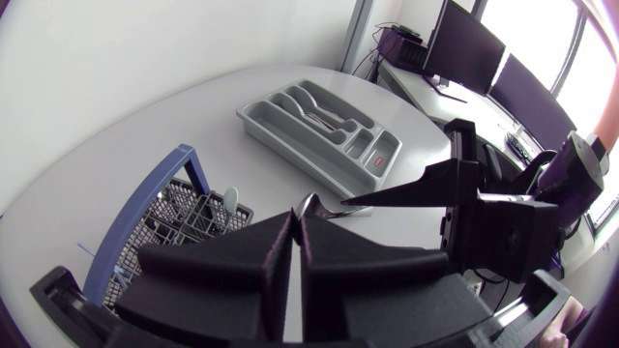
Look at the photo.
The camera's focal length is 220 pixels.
How far is the spot at [401, 211] from me, looking through this camera? (Unit: mm) Roughly is fine.
around 448 mm
How far is the spot at [348, 85] from me, looking through this camera? (Unit: mm) Roughly is fine.
around 818 mm
How far is the spot at [393, 32] from me, looking through this camera? (Unit: mm) Roughly is fine.
around 1079 mm
How far is the spot at [124, 140] from me, looking through this camera? (Unit: mm) Roughly is fine.
around 423 mm
